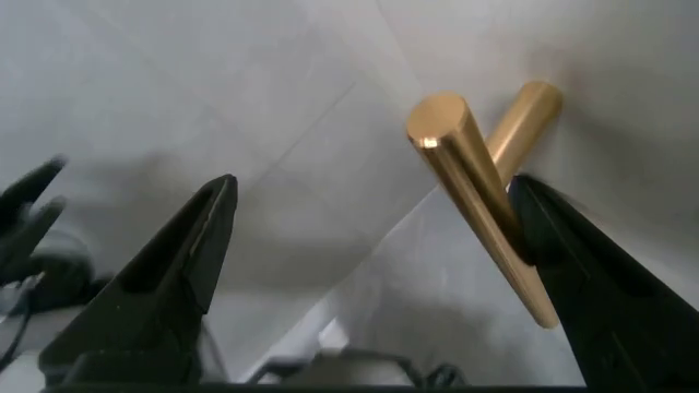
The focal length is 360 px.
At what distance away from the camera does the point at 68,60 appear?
15.75 inches

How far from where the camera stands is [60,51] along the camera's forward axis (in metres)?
0.39

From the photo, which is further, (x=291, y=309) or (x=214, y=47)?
(x=291, y=309)

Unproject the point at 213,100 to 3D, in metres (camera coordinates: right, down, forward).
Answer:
(-0.186, -0.130, 0.494)

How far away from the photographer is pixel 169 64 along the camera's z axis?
442 millimetres

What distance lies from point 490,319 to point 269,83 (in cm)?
57.3

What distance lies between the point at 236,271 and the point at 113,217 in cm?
26.2

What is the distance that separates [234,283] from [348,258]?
272 millimetres

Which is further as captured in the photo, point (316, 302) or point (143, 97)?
point (316, 302)

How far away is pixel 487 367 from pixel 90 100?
73.9 cm

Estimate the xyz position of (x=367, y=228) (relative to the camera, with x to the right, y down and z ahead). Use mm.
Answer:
(45, 79, 835)

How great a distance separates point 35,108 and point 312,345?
2.354 feet

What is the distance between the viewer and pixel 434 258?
2.606 ft

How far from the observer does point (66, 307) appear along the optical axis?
45.1cm

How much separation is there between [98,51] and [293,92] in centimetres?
24.1

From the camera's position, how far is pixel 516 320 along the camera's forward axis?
0.65 m

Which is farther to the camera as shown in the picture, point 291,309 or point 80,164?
point 291,309

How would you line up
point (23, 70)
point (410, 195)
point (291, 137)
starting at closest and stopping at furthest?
1. point (23, 70)
2. point (291, 137)
3. point (410, 195)

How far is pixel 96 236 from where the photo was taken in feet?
1.83

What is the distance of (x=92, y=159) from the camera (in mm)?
484

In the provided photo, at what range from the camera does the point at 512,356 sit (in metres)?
0.62

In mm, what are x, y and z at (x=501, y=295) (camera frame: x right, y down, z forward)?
(293, 192, 679)

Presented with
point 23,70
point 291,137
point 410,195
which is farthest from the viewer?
point 410,195
